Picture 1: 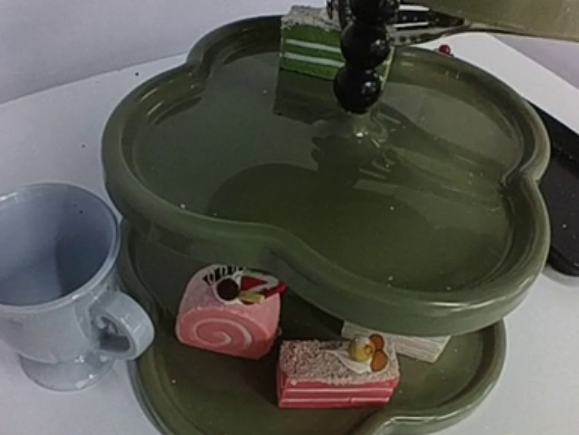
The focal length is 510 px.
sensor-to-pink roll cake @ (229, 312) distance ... 27.4cm
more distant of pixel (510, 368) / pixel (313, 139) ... Pixel (510, 368)
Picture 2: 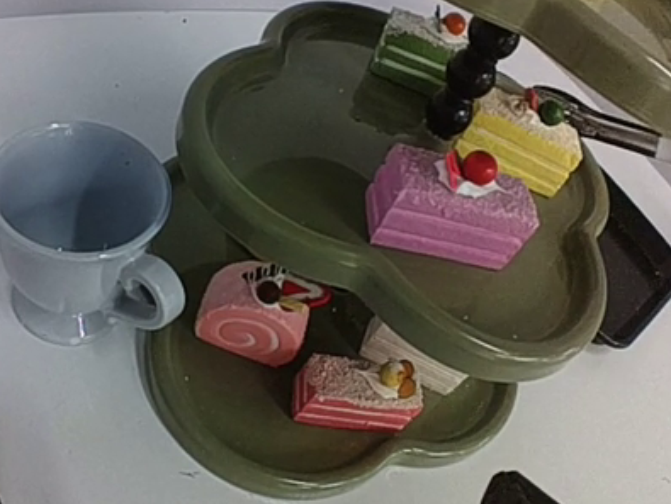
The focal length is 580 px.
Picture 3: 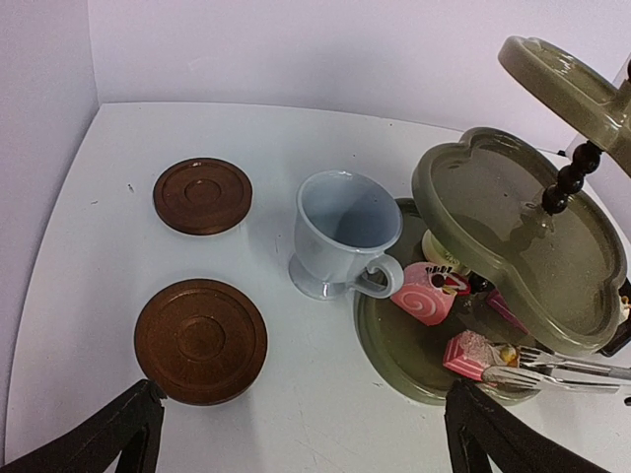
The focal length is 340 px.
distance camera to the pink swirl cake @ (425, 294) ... 28.6cm
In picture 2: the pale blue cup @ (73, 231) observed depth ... 29.2cm
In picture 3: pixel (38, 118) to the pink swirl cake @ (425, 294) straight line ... 43.0cm
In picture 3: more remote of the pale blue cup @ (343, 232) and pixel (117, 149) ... Pixel (117, 149)
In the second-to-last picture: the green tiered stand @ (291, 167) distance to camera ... 24.4cm
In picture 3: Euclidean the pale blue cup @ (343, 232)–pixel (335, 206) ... 2.8cm
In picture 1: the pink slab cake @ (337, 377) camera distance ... 26.6cm
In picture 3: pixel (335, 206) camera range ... 30.3cm
